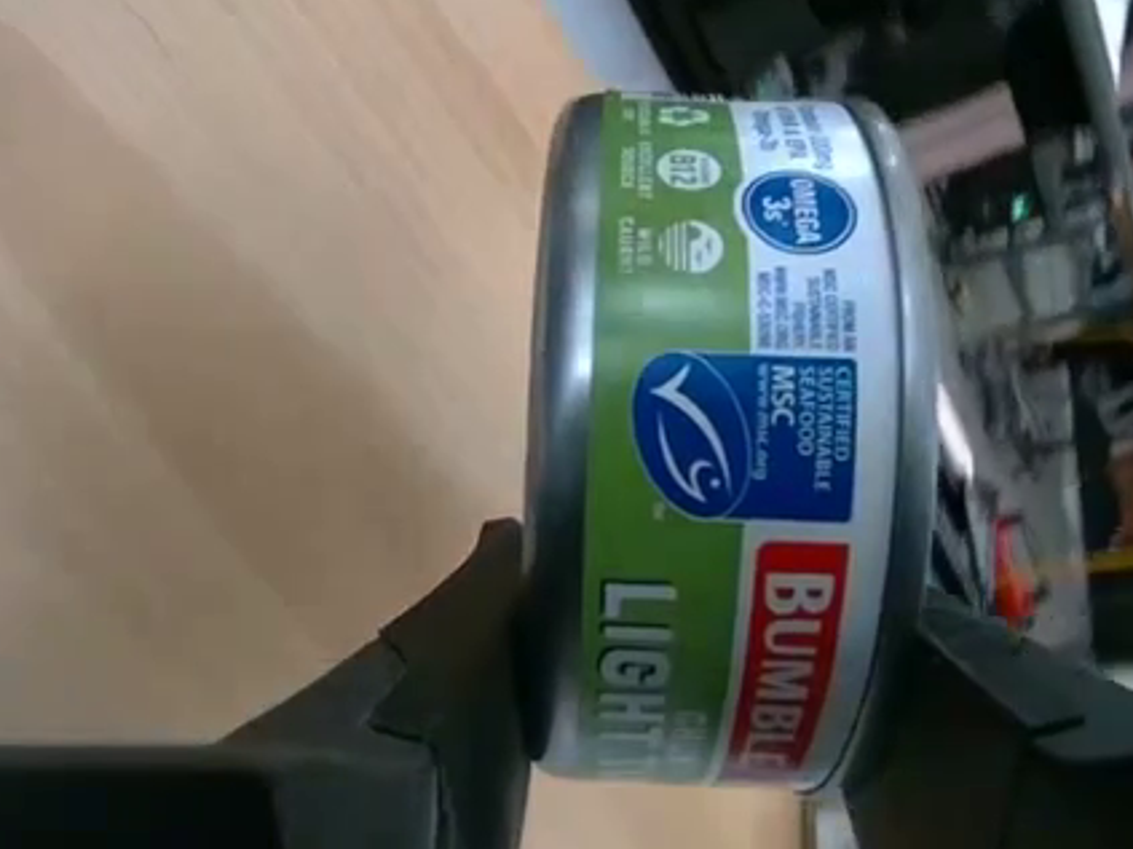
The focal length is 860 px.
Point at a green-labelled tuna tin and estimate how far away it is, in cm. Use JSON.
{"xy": [729, 478], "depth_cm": 7.1}
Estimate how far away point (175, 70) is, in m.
0.132
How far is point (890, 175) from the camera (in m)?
0.080
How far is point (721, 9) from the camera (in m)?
0.365
